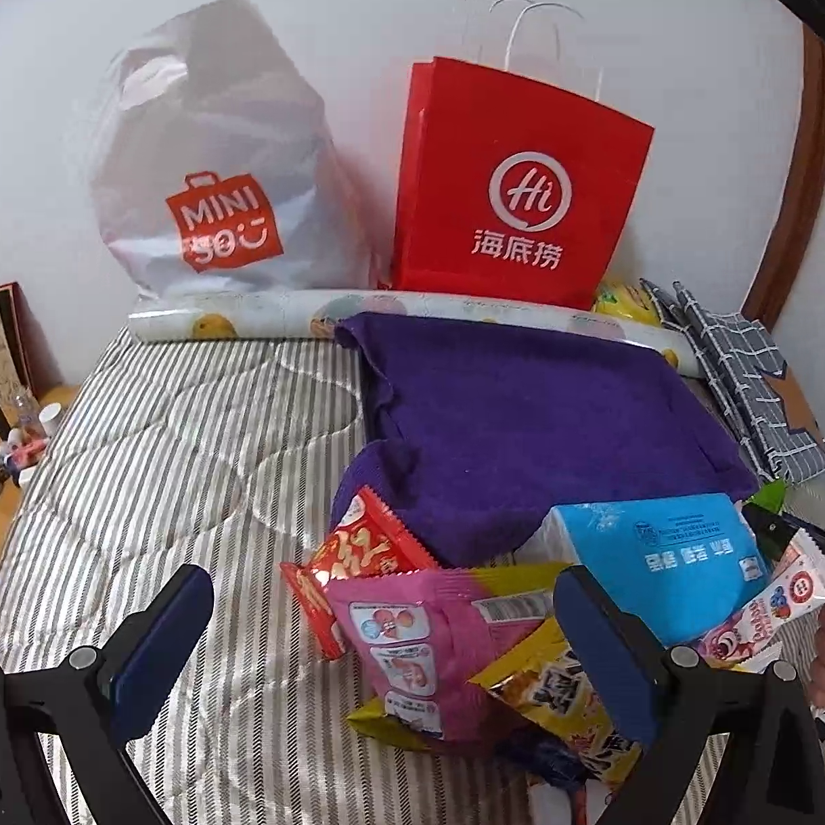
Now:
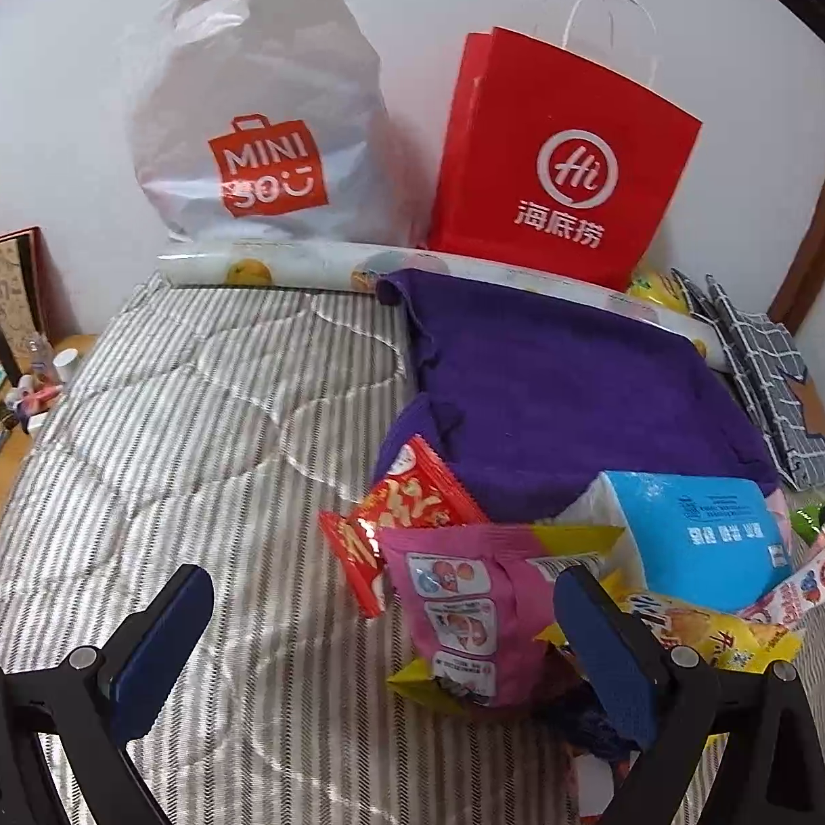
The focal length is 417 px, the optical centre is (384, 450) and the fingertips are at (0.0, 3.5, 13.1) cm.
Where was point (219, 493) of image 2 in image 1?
[190, 547]
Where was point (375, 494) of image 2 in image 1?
[327, 545]
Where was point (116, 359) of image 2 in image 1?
[93, 420]
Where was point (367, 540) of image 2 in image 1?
[321, 589]
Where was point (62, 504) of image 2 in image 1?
[50, 562]
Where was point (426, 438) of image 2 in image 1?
[374, 487]
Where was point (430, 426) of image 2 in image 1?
[381, 474]
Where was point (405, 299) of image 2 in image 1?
[360, 345]
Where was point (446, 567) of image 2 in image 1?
[386, 615]
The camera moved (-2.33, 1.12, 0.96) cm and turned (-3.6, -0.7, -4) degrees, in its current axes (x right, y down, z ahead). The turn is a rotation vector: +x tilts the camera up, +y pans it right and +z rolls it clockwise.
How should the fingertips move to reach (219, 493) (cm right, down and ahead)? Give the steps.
In image 1: (190, 547)
Lens distortion: too large to triangulate
Depth by eye ≈ 21.0 cm
Right of the camera ≈ -8.8 cm
Down from the camera ≈ 2.3 cm
Offset = (right, down, depth) - fingertips = (-8.8, 2.3, 21.0) - (0.0, 3.5, 13.1) = (-8.8, -1.2, 7.9) cm
Between the fingers? no
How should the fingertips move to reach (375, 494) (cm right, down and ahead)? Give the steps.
In image 1: (327, 545)
Lens distortion: small
Without the rotation = (327, 545) rotated by (3.6, 0.7, 4) degrees = (327, 514)
Shift in x = 327 - 375 = -48 px
Pixels from centre = 327 - 384 = -57 px
Depth = (focal length × move right - pixels from centre × move ahead) / shift = (417 × (-2.33) - (-57) × 0.96) / (-48) = (-971.61 - (-54.72)) / (-48) = -916.89 / (-48) = 19.1 cm
Right of the camera = (x - centre x) × depth / focal length = (375 - 384) × 19.1 / 417 = -0.4 cm
Down from the camera = (y - centre y) × depth / focal length = (494 - 450) × 19.1 / 417 = 2.0 cm
Offset = (right, down, depth) - fingertips = (-0.4, 2.0, 19.1) - (0.0, 3.5, 13.1) = (-0.4, -1.5, 6.0) cm
Between the fingers? no
